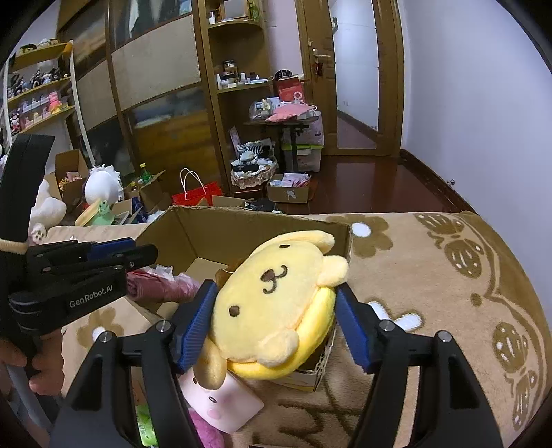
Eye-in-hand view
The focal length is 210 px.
Which is closer to where the photo was taken from, the yellow dog plush near (276, 296) or the pink-and-white square plush near (221, 403)? Reply in plain English. -> When the yellow dog plush near (276, 296) and the pink-and-white square plush near (221, 403) are compared by distance to the camera, the closer is the yellow dog plush.
What's the camera's distance to the surface at (156, 281)? Reply in plain English. -> The camera's distance to the surface at (156, 281) comes out to 186 millimetres.
The box near (242, 227) and the surface at (372, 336): which of them is farther from the lens? Reply in plain English. -> Between the box near (242, 227) and the surface at (372, 336), the object deeper in the scene is the box near (242, 227).
Range to the surface at (274, 72)? Reply in plain English. -> The photo places the surface at (274, 72) at a depth of 1323 millimetres.
How far is the surface at (272, 316) from where the picture was taken? Reply in plain English. -> The camera sees the surface at (272, 316) at a depth of 84 millimetres.
What's the camera depth reading for the surface at (357, 358)? Reply in plain English. -> From the lens, the surface at (357, 358) is about 64 millimetres away.
How far is the surface at (279, 396) from me, looking through this camera? Reply in plain English. -> The surface at (279, 396) is at a depth of 169 millimetres.
